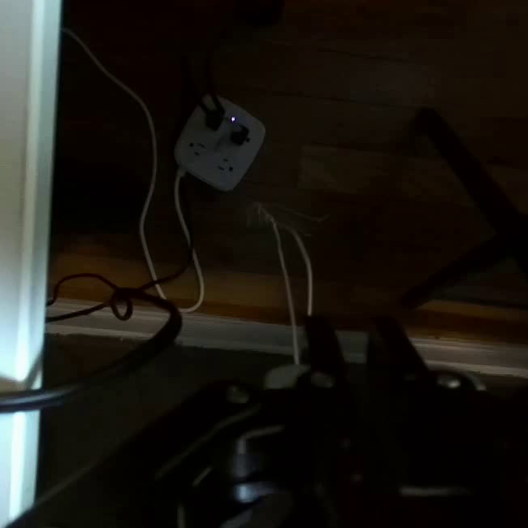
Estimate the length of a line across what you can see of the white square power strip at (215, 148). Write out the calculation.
Real size ≈ 10.8 cm
Edge pixels: (199, 178), (239, 107)
Size in pixels = √((239 − 199)² + (178 − 107)²) = 81 px
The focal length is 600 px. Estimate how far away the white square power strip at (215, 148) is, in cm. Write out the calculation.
Depth = focal length × real size ÷ size in pixels = 600 × 10.8 ÷ 81 = 80.0 cm
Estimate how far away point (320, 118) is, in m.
0.823
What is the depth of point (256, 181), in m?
0.847
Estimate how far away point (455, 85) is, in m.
0.811
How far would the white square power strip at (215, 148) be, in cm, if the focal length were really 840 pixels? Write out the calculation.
Depth = focal length × real size ÷ size in pixels = 840 × 10.8 ÷ 81 = 112.0 cm
